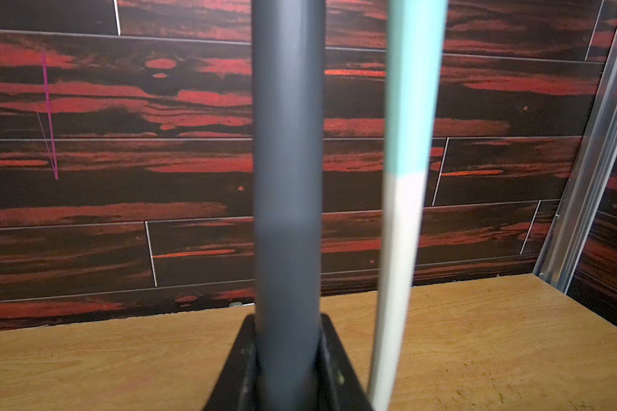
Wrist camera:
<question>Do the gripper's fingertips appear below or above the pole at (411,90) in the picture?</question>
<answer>Below</answer>
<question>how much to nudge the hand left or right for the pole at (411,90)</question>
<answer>2.1 cm to the right</answer>
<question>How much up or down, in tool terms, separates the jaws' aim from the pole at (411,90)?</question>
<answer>7.9 cm up</answer>
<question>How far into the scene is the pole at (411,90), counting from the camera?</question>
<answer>About 4.4 cm</answer>
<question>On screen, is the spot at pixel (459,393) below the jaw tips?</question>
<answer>Yes</answer>
